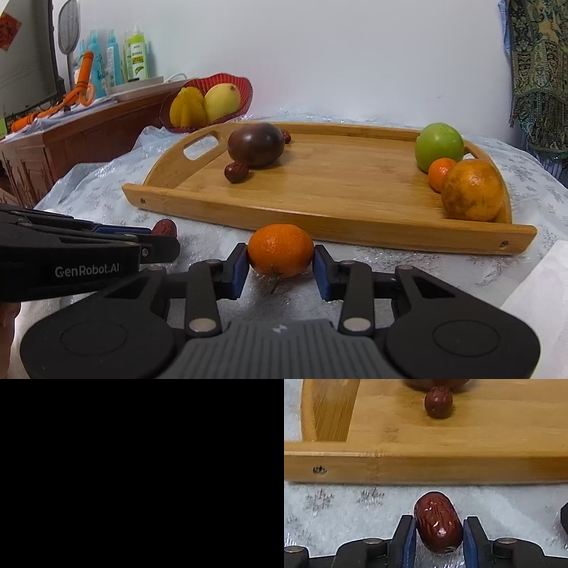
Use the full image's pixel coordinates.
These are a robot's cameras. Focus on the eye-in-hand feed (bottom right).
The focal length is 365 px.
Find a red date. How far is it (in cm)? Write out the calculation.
Location: (439, 403)
Edge pixels: (438, 387), (438, 419)
Size in pixels = 419 - 387 = 32 px
Physical size ≈ 2.3 cm
Depth = focal length * physical size / size in pixels = 365 * 2.3 / 32 = 26.2 cm
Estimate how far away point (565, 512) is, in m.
0.181
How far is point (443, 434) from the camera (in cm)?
24.8
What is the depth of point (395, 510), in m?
0.200
